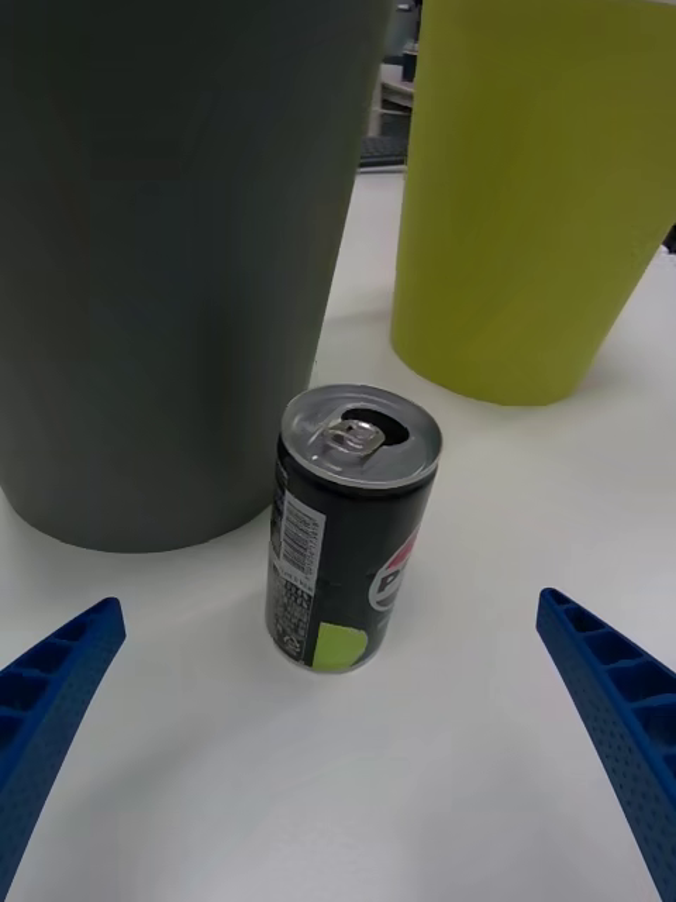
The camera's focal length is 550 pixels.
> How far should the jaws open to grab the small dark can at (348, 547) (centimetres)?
The small dark can at (348, 547) is approximately 5cm in width.
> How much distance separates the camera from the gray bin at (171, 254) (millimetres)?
Along the camera's viewing axis, the gray bin at (171, 254) is 162mm out.
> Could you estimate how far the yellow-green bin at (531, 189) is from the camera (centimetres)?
The yellow-green bin at (531, 189) is at a depth of 30cm.
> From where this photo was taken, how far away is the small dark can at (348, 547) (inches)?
Along the camera's viewing axis, the small dark can at (348, 547) is 7in out.
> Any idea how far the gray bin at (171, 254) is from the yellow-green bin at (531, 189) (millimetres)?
The segment joining the gray bin at (171, 254) and the yellow-green bin at (531, 189) has a length of 222mm.
